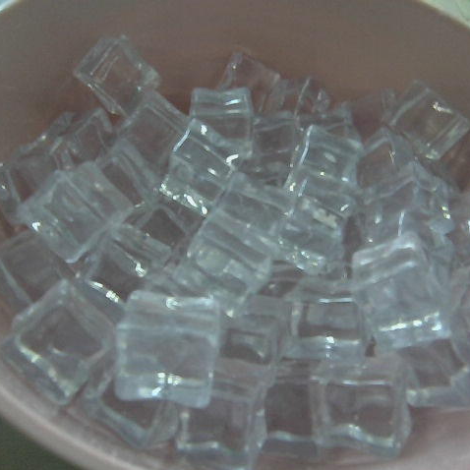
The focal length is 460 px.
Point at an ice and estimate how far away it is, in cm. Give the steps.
Location: (111, 69)
Opposite edges: (95, 94), (139, 53)
Apparent size = √((139 − 95)² + (94 − 53)²) = 60 px
Real size ≈ 2.4 cm
Depth = focal length × real size ÷ apparent size = 460 × 2.4 ÷ 60 = 18.4 cm
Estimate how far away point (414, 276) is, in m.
0.131
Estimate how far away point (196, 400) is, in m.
0.114
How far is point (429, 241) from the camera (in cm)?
15.7
